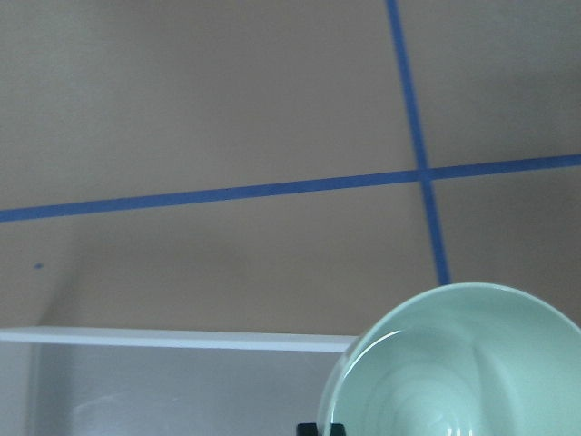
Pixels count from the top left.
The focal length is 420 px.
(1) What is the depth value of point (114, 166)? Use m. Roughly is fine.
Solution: 0.35 metres
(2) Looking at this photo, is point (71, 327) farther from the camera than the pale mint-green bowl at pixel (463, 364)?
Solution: yep
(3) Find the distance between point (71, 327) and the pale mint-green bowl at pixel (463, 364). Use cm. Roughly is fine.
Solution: 28 centimetres
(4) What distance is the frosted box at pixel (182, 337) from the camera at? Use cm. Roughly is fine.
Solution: 33 centimetres
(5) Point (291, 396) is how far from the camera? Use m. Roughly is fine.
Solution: 0.32 metres
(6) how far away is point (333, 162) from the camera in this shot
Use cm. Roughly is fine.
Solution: 35 centimetres
